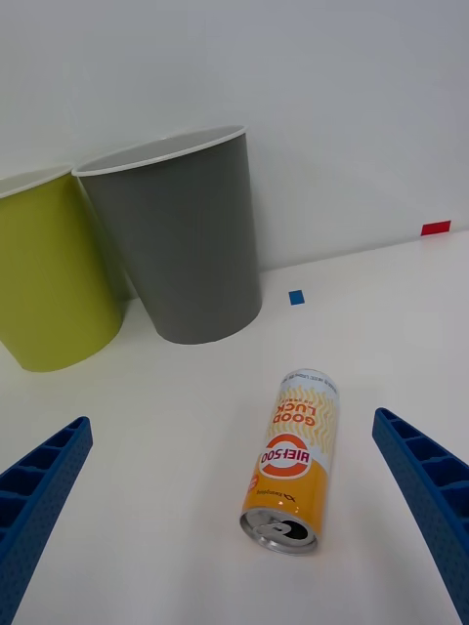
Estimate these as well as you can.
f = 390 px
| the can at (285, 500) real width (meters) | 0.050 |
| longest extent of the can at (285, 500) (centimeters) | 13.9 |
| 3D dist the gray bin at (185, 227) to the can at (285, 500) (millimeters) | 277 |
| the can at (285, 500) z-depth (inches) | 9.4 |
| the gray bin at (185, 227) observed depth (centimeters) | 40.2 |
